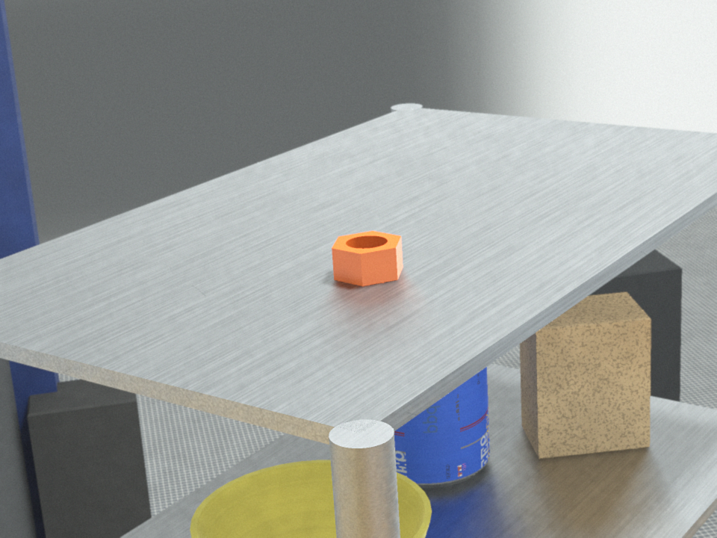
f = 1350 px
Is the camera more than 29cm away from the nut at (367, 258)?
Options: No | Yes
Yes
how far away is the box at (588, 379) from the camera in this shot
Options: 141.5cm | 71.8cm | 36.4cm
71.8cm
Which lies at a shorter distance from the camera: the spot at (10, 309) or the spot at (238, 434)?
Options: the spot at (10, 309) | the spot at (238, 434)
the spot at (10, 309)
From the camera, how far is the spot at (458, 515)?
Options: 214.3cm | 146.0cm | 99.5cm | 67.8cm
67.8cm
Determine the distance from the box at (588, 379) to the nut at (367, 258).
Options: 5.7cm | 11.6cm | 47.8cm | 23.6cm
23.6cm
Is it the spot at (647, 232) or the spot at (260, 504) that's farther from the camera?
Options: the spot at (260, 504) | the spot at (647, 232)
the spot at (260, 504)
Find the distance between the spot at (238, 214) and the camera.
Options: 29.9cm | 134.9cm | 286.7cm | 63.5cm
63.5cm
